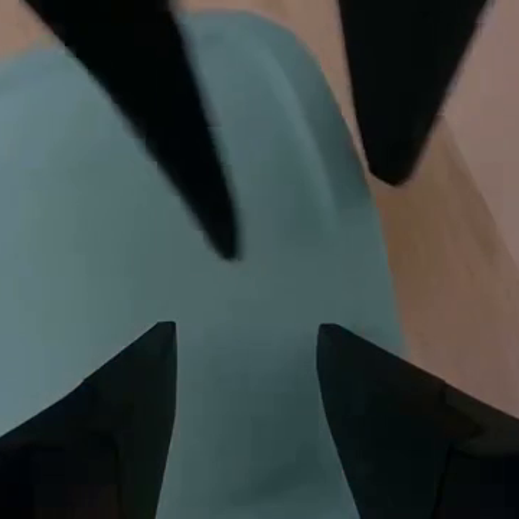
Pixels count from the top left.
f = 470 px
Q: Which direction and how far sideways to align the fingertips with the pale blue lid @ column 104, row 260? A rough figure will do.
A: left by 6 centimeters
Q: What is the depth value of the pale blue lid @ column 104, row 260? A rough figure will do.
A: 21 centimeters
